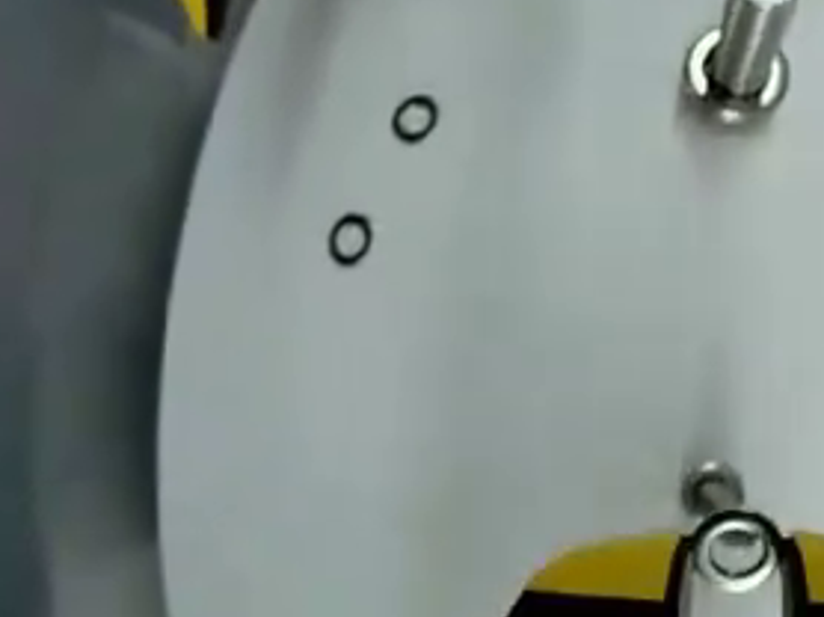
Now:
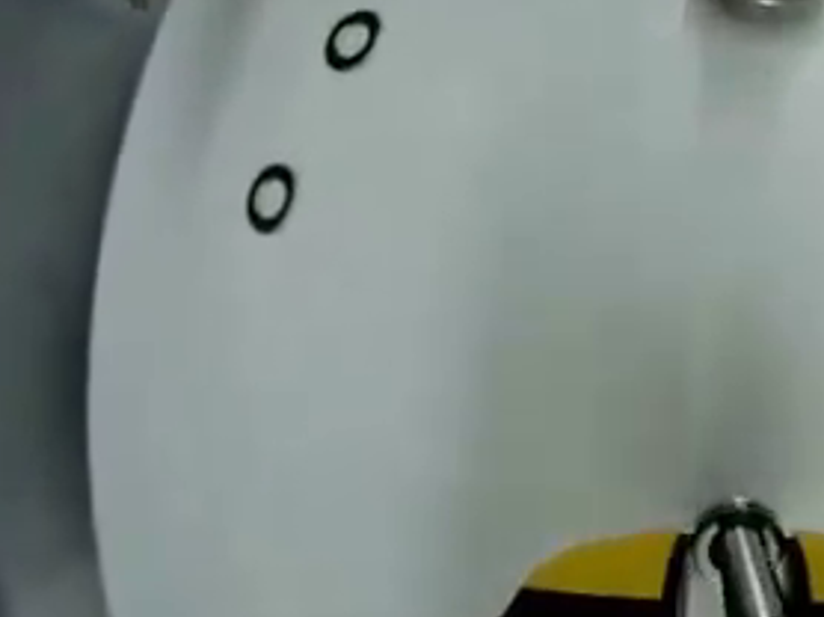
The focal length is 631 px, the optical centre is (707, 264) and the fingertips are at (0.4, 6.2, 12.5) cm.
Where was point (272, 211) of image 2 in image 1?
[352, 250]
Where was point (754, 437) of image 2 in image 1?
[729, 449]
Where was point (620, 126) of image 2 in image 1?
[628, 204]
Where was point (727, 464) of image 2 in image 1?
[710, 470]
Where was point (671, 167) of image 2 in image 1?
[664, 236]
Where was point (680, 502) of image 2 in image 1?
[674, 506]
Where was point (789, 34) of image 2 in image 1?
[749, 137]
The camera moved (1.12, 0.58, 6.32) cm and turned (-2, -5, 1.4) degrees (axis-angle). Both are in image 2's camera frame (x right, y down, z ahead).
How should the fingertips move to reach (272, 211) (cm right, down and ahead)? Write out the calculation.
In image 1: (352, 250)
Lens distortion: too large to triangulate
Depth ≈ 14.3 cm
Right of the camera ≈ -12.0 cm
Down from the camera ≈ -1.5 cm
From the fingertips = (right, down, depth) - fingertips = (-12.0, -1.5, 14.3) - (0.4, 6.2, 12.5) = (-12.4, -7.7, 1.8) cm
Would the fingertips close on that exact spot? no
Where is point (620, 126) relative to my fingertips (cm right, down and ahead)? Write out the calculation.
In image 1: (628, 204)
Lens distortion: small
Without the rotation = (628, 204) rotated by (2, 5, -1.4) degrees = (682, 183)
Disparity in x = 682 - 620 = 62 px
Pixels from centre = 682 - 707 = -25 px
Depth = (focal length · move right - pixels from centre · move ahead) / disparity = (631 · 1.12 - (-25) · 6.32) / 62 = (706.72 - (-158)) / 62 = 864.72 / 62 = 13.9 cm
Right of the camera = (x - centre x) · depth / focal length = (620 - 707) · 13.9 / 631 = -1.9 cm
Down from the camera = (y - centre y) · depth / focal length = (126 - 264) · 13.9 / 631 = -3.0 cm
From the fingertips = (right, down, depth) - fingertips = (-1.9, -3.0, 13.9) - (0.4, 6.2, 12.5) = (-2.3, -9.2, 1.4) cm
Would the fingertips close on that exact spot? no
